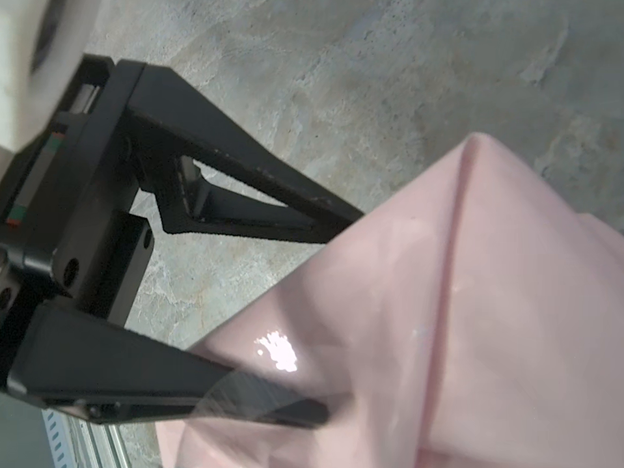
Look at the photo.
Input: What's the straight distance from the paper near x=526, y=398 over to the point at x=323, y=362? In cm, please. Answer in a sentence.
Output: It comes to 4.3 centimetres.
Input: Distance, the point at x=602, y=10 to the point at x=417, y=302? In cm, please. Tell me briefly.
Output: Looks like 17.0 centimetres.
Input: Depth estimate for the paper near x=526, y=398, please. In cm, please. Tell me briefly.
Output: 10.2 centimetres from the camera.
Input: How far does the point at x=127, y=296 lie from the point of view of this shot? In cm, please. Tell me briefly.
Output: Approximately 14.6 centimetres.
Input: Do you think the point at x=602, y=10 or the point at x=518, y=278 is closer to the camera? Tell me briefly.
Output: The point at x=518, y=278, it seems.
Input: What's the camera's distance to the point at x=397, y=266? In cm, please. Answer in a sentence.
Output: It's about 12.1 centimetres away.
Input: What's the distance between the point at x=127, y=296 and the point at x=563, y=424? In cm, please. Tell me briefly.
Output: Close to 12.1 centimetres.
Input: Tell me the distance from the camera to the point at x=417, y=302. In cm, please. Tell me briefly.
Output: Maybe 11.5 centimetres.
